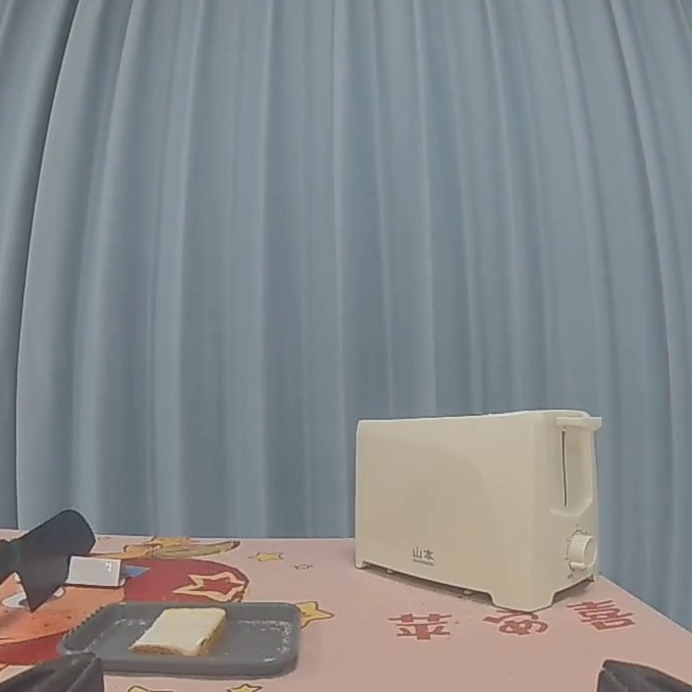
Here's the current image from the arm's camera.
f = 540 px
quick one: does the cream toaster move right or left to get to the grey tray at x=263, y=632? left
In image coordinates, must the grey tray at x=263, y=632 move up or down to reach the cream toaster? up
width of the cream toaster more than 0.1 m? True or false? true
